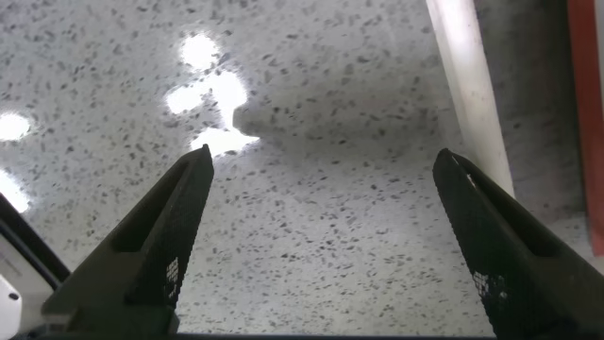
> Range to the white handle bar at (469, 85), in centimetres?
About 12.9 cm.
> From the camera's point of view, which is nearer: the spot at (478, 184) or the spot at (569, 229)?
The spot at (478, 184).
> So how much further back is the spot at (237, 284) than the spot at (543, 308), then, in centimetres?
About 12.6 cm.
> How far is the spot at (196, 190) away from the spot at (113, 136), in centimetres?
About 7.8 cm.
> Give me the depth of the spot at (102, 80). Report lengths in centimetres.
About 14.4 cm.
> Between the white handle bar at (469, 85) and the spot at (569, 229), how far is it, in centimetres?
About 10.6 cm.
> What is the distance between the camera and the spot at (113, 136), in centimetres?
About 15.6 cm.
